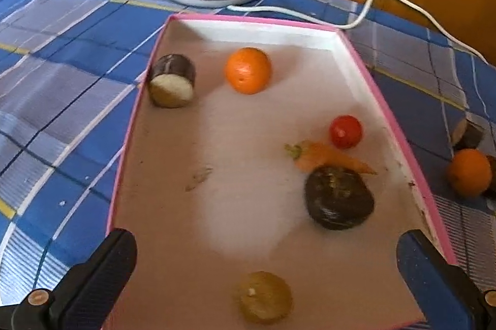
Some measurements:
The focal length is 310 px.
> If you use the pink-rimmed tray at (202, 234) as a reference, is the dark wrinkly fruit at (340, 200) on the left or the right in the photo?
right
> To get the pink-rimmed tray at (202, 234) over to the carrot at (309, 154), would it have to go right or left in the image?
right
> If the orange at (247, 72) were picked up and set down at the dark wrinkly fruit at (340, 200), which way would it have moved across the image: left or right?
right
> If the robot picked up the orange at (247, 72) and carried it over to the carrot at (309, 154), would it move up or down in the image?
down
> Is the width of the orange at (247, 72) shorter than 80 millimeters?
yes
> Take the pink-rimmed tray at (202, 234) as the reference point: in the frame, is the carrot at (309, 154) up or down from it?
up
